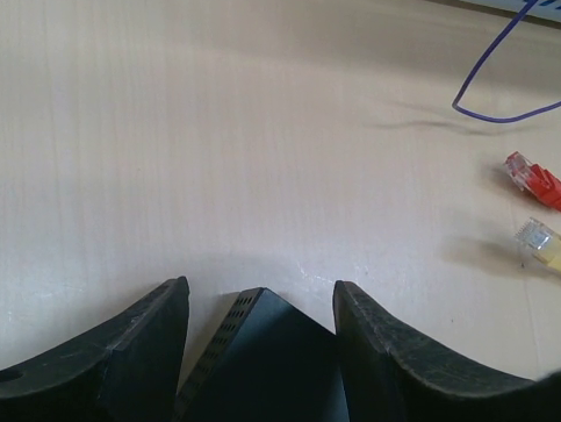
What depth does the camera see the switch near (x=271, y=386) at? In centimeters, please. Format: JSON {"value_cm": 13.5}
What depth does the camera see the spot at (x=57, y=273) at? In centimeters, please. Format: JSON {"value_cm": 14.1}
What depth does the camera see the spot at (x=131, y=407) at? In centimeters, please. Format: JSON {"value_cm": 9.2}
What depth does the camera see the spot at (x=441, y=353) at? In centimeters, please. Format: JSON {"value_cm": 8.3}
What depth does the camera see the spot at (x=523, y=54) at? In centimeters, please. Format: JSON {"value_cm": 23.9}
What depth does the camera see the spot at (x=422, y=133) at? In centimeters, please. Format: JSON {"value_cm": 20.5}
